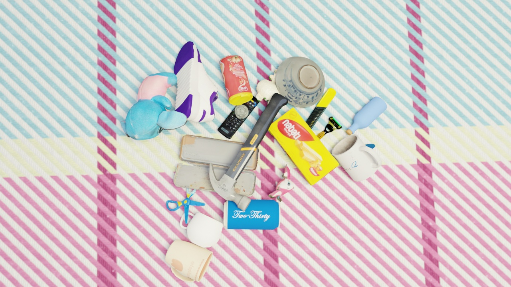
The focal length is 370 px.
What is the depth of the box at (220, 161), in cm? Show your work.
Edges: (176, 166), (255, 177)
Actual span across the line of sight ≈ 21.5 cm
Span in pixels = √((255 − 176)² + (177 − 166)²) = 80 px
Depth = focal length × actual span / span in pixels = 370 × 21.5 / 80 = 99.4 cm
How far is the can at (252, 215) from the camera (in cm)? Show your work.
Edges: (223, 214), (279, 214)
Actual span across the line of sight ≈ 14.9 cm
Span in pixels = 279 − 223 = 56 px
Depth = focal length × actual span / span in pixels = 370 × 14.9 / 56 = 98.4 cm
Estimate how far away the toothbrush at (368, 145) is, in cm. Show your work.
Edges: (331, 152), (375, 145)
Actual span across the line of sight ≈ 12.4 cm
Span in pixels = √((375 − 331)² + (152 − 145)²) = 45 px
Depth = focal length × actual span / span in pixels = 370 × 12.4 / 45 = 102.0 cm
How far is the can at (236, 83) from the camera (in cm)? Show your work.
Edges: (229, 55), (242, 104)
Actual span across the line of sight ≈ 13.8 cm
Span in pixels = √((242 − 229)² + (104 − 55)²) = 51 px
Depth = focal length × actual span / span in pixels = 370 × 13.8 / 51 = 100.1 cm
